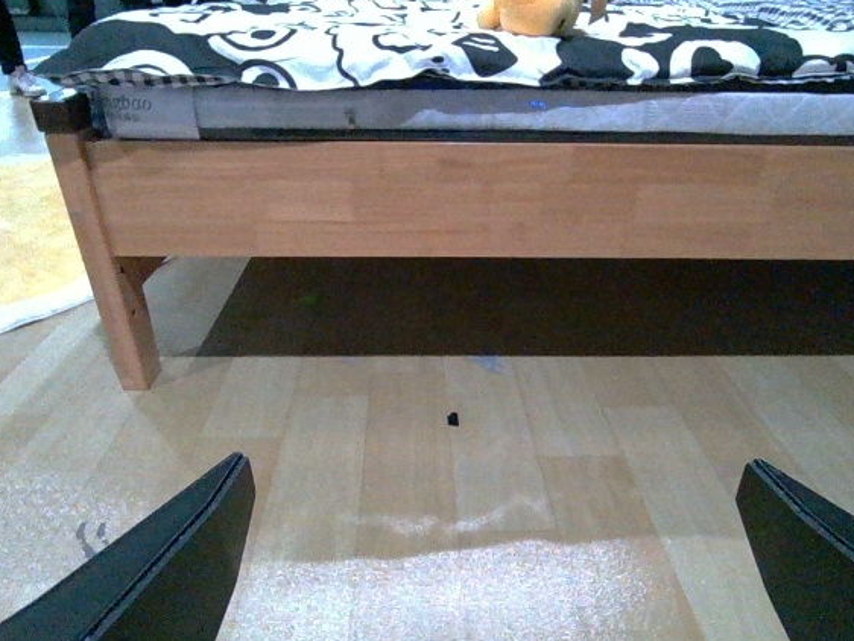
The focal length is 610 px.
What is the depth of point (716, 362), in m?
1.11
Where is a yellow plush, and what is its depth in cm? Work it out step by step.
Pixel: (521, 6)
Endpoints: (480, 8), (579, 8)
Size in the image = 579 - 480 = 99 px
Actual size ≈ 13.7 cm
Depth = focal length * actual size / size in the image = 610 * 13.7 / 99 = 84.4 cm
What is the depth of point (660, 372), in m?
1.06
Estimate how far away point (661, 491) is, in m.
0.83
